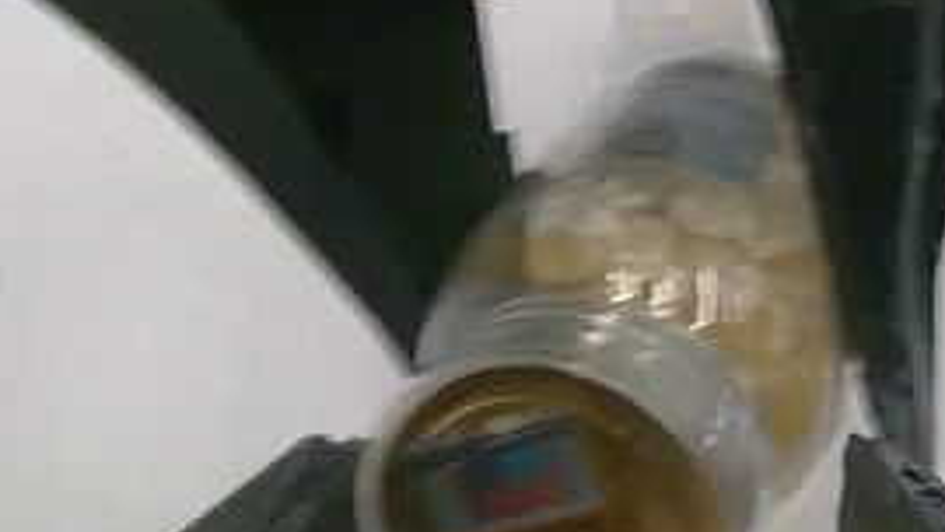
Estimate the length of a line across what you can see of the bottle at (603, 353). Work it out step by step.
True span ≈ 4.8 cm
Edges: (448, 276), (814, 459)
Span in the image = √((814 - 448)² + (459 - 276)²) = 409 px
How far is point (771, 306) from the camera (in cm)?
15.1
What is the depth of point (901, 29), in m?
0.137
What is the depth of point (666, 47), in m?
0.439
